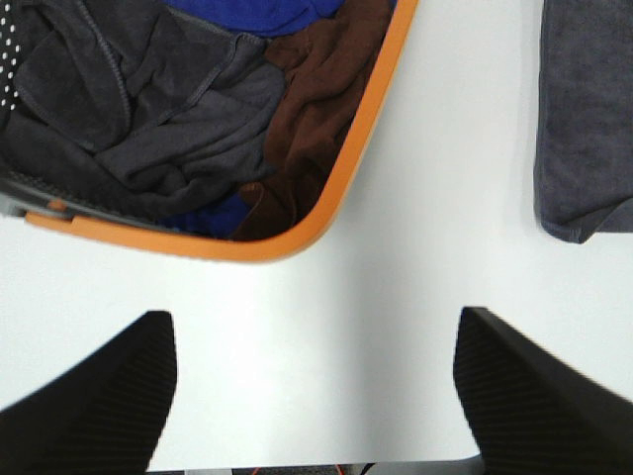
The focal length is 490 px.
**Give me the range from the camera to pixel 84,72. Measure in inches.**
13.7

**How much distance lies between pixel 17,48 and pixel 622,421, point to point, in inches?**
15.8

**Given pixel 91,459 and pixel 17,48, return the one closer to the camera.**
pixel 91,459

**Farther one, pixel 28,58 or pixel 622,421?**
pixel 28,58

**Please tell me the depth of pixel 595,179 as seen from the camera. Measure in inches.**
16.6

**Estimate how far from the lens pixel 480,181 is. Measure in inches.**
16.8

